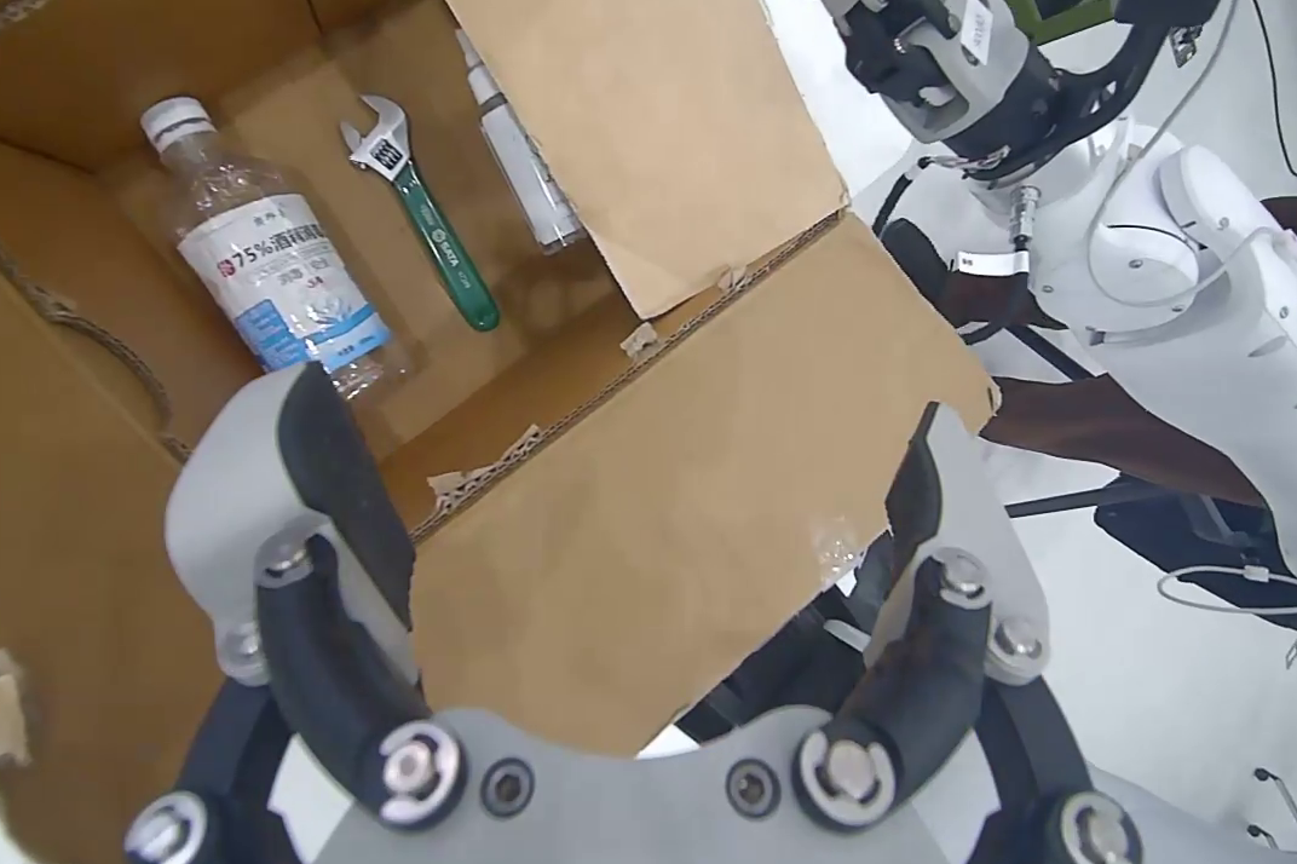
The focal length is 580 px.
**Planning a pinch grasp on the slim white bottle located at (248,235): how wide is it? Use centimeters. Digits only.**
6.5

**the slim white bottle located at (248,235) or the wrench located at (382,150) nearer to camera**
slim white bottle

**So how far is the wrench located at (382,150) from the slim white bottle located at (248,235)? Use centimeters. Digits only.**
9.6

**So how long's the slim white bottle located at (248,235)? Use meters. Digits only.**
0.173

